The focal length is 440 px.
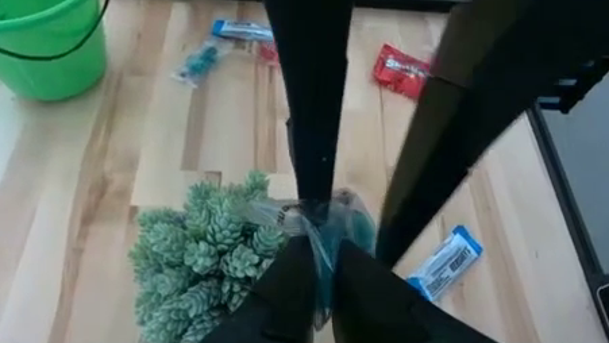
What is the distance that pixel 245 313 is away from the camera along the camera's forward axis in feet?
0.220

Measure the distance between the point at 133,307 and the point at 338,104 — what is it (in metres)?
0.339

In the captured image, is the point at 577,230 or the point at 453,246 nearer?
the point at 453,246

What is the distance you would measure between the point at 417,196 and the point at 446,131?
1.7 cm

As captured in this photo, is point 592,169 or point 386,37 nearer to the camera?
point 386,37

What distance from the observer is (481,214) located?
0.461 metres

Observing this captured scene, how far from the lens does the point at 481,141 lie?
0.101 meters

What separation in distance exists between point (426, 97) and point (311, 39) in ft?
0.141

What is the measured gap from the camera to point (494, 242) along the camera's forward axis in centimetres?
44.5

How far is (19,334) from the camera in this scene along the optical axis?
1.138 ft

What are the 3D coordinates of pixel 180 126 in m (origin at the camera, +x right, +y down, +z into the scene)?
(-0.138, -0.050, 0.477)

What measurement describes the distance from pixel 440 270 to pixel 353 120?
0.636ft

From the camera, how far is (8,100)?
46.9 centimetres

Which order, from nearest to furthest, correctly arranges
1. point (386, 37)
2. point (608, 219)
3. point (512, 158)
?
point (512, 158) → point (386, 37) → point (608, 219)

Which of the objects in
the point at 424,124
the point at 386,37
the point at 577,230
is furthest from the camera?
the point at 386,37

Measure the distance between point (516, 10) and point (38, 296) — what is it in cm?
41.4

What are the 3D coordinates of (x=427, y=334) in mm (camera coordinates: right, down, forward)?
(17, 23, 62)

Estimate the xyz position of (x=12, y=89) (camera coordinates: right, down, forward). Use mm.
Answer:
(-315, -88, 454)

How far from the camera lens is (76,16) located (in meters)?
0.391

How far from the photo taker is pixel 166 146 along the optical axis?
0.461m

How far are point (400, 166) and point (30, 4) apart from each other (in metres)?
0.533

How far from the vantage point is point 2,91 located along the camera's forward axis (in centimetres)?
47.4
